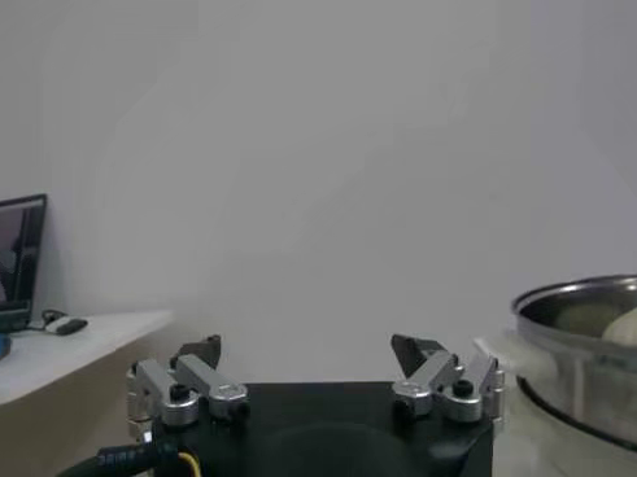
The distance between the lens and the surface at (x=392, y=108) is 66.9 centimetres.
The camera is separated from the surface at (x=629, y=61) by 62.8 centimetres.
The camera sees the surface at (x=389, y=313) at a depth of 67.8 centimetres.
The surface at (x=38, y=57) and the surface at (x=389, y=313) sit about 77.3 centimetres from each other.
